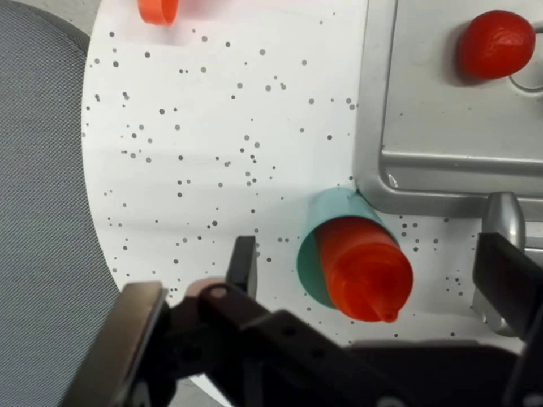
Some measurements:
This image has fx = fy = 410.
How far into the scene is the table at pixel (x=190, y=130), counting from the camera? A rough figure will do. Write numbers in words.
twenty-five centimetres
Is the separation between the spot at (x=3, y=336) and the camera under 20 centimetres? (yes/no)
no
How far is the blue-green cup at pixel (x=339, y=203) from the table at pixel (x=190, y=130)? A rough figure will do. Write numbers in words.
ten centimetres
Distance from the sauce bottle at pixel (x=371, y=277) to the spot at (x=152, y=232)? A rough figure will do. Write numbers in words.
sixteen centimetres
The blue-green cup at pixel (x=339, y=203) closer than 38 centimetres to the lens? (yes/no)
yes
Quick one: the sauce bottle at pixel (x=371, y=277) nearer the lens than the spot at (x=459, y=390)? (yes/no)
no
